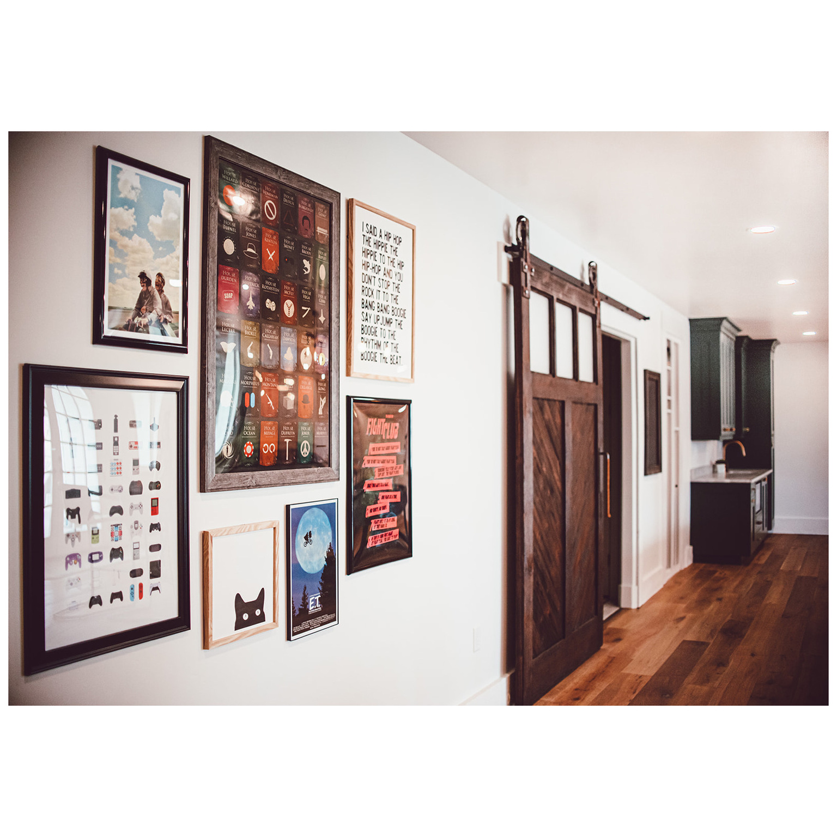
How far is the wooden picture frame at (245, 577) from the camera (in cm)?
171.2
